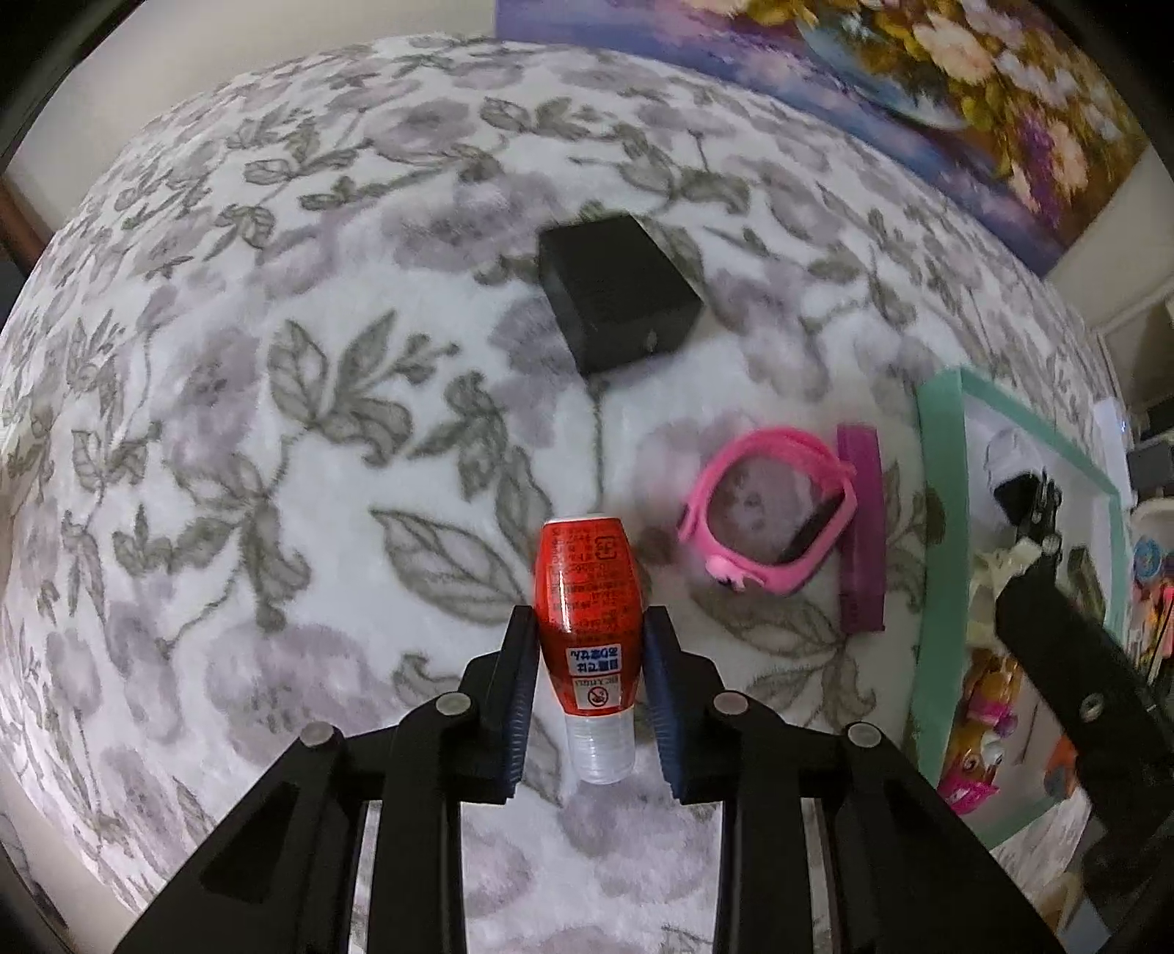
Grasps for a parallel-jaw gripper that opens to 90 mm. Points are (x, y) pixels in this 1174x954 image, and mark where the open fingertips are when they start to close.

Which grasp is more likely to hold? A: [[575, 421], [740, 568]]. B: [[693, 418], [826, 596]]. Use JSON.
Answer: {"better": "B", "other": "finger_hits_object"}

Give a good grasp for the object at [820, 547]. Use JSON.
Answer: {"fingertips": [[687, 436], [831, 572]]}

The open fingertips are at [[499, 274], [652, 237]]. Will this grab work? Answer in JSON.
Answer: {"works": true}

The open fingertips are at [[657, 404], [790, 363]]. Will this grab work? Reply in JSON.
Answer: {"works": false, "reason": "misses"}

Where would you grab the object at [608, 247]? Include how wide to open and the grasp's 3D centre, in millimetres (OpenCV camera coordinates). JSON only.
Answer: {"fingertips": [[504, 352], [722, 301]], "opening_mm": 86, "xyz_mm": [13, -64, 149]}

